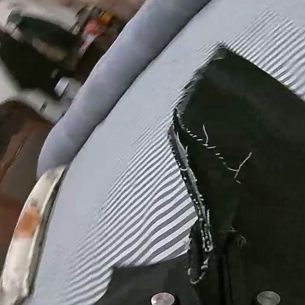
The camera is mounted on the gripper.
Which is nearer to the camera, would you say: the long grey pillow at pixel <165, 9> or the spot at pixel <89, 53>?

the long grey pillow at pixel <165, 9>

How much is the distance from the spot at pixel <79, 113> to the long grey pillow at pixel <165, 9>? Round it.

approximately 0.6 m

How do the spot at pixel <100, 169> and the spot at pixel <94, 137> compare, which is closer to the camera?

the spot at pixel <100, 169>

